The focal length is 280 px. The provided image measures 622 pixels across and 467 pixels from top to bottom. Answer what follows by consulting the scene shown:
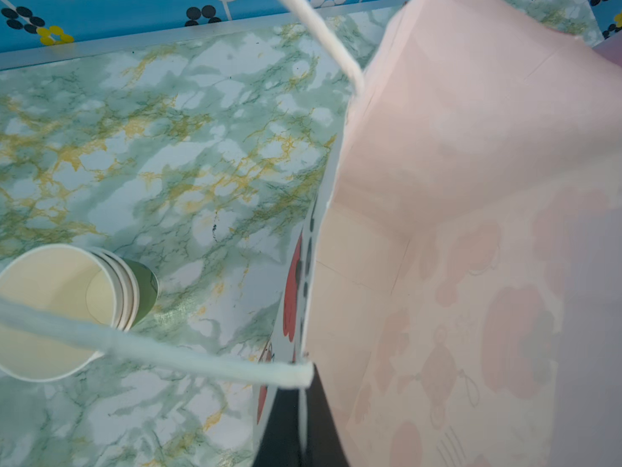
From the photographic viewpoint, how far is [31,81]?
328 millimetres

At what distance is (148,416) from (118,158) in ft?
0.955

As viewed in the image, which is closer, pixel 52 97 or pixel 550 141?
pixel 550 141

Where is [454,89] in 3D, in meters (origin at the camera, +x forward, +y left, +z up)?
(0.141, -0.071, 0.067)

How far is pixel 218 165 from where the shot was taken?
371mm

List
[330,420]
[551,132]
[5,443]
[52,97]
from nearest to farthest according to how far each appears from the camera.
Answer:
1. [330,420]
2. [551,132]
3. [5,443]
4. [52,97]

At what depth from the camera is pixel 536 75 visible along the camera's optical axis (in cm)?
12.6

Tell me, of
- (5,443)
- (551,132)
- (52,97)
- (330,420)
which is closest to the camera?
(330,420)

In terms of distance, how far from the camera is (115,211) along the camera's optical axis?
33.9 cm

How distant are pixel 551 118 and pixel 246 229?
0.311 metres

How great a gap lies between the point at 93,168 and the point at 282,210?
244 mm

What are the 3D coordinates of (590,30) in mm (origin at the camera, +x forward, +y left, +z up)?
(540, -530, 362)

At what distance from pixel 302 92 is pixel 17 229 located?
15.40 inches

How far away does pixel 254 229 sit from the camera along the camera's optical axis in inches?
14.77

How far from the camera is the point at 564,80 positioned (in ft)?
0.409

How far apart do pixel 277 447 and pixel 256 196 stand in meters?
0.335

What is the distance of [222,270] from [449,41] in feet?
1.051

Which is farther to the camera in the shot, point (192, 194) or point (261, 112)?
point (261, 112)

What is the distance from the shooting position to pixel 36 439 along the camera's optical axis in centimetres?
30.7

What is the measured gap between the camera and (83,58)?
13.48 inches

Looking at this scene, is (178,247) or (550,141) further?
(178,247)

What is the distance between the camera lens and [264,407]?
17.9cm

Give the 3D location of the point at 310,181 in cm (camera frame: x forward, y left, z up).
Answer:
(39.7, 0.1, 7.0)
